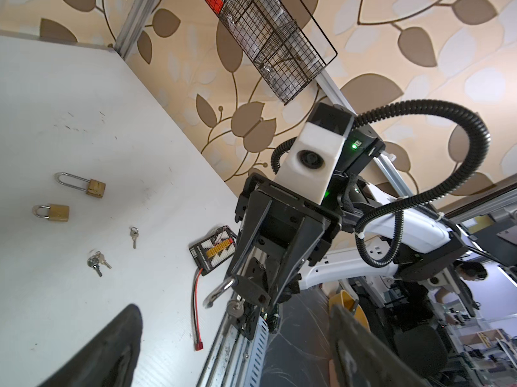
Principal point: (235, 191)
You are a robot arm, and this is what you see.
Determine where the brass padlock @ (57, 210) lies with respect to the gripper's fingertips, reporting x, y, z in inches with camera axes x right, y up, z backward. (-11.1, 1.0, -9.6)
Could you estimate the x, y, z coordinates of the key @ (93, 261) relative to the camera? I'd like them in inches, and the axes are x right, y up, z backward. (-9.0, -4.0, -13.6)
